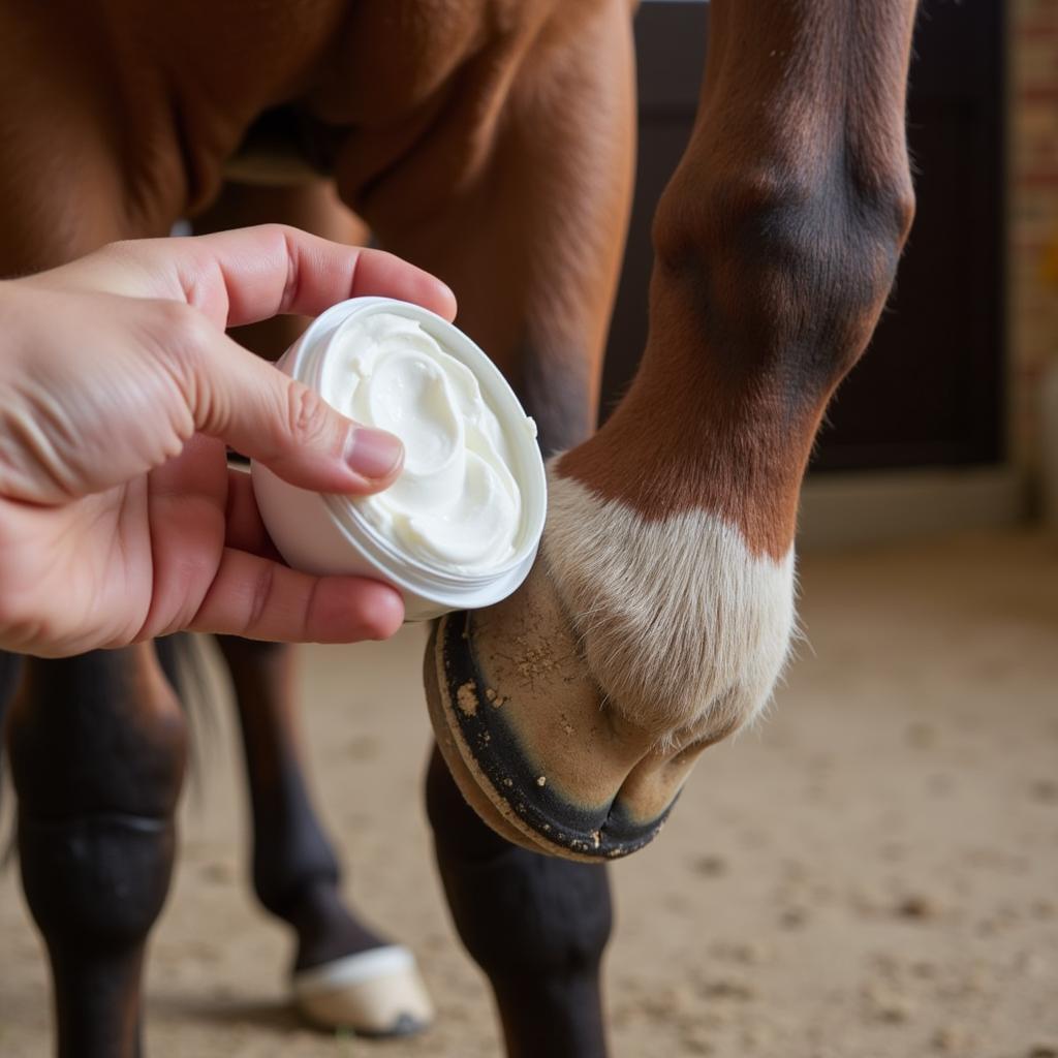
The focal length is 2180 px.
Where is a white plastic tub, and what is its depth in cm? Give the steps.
Pixel: (340, 517)
Endpoints: (343, 304), (438, 615)
Apparent span = √((438 - 343)² + (615 - 304)²) = 325 px
Physical span ≈ 8.2 cm
Distance from the camera = focal length · physical span / apparent span = 2180 · 8.2 / 325 = 55.0 cm
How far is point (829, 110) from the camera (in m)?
0.568
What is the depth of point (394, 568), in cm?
53.9
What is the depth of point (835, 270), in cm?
56.5
